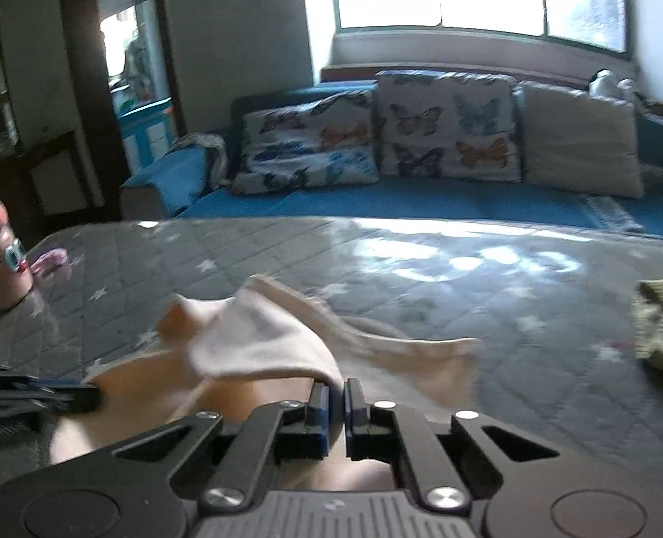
The spot at pixel (353, 260) is how far from the camera? No need to be exact. Answer: 39cm.
The spot at pixel (268, 85) is how far from the camera? No need to be exact. Answer: 176cm.
The spot at pixel (483, 44) is how far from the camera? No need to be exact. Answer: 190cm.
The spot at pixel (451, 23) is how far from the camera? No need to be exact. Answer: 199cm.
